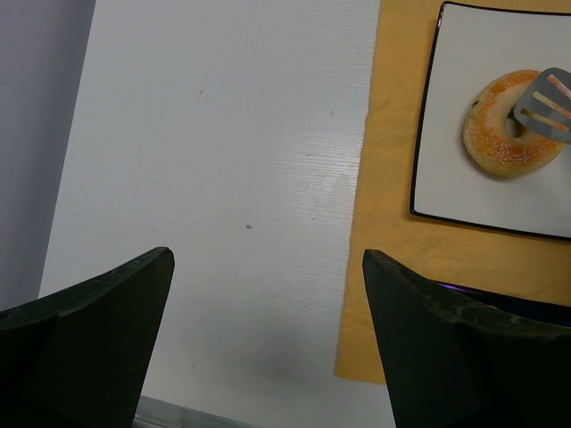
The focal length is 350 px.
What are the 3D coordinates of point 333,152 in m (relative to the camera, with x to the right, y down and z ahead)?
(0.058, -0.070, 0.376)

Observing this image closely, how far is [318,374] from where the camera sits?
1.179ft

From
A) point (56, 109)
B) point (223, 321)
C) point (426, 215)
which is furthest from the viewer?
point (56, 109)

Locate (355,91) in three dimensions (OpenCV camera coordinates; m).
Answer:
(0.083, -0.136, 0.376)

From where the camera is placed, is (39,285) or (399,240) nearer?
(399,240)

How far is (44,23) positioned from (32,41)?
0.030m

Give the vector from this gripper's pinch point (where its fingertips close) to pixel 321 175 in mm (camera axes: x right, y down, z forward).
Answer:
(51, -62, 227)

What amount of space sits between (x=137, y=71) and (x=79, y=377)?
0.429 m

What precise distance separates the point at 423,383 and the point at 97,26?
0.534m

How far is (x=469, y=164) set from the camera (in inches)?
13.34

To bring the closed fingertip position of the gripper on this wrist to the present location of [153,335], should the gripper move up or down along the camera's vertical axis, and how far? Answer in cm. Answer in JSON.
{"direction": "down", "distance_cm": 2.7}

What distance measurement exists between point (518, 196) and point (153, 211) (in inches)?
15.09

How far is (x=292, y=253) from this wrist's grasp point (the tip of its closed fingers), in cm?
22.8

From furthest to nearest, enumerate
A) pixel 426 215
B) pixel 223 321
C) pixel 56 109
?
pixel 56 109
pixel 223 321
pixel 426 215

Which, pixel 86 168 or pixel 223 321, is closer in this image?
pixel 223 321

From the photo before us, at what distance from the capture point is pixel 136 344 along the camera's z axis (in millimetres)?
114

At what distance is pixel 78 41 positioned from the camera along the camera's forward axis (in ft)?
1.483

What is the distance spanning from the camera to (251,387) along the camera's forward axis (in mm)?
372

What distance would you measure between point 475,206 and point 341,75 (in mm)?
194

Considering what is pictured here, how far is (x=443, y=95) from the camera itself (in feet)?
1.139

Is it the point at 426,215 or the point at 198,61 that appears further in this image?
the point at 198,61

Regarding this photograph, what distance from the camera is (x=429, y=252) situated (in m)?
0.347

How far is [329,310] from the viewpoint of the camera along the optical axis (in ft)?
1.189

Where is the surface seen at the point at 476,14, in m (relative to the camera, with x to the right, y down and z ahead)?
(0.195, -0.200, 0.341)

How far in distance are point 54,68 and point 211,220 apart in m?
0.290

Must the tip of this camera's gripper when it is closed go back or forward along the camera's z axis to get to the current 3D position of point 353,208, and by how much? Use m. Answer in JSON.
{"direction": "forward", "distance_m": 0.215}

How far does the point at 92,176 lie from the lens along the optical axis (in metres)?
0.431
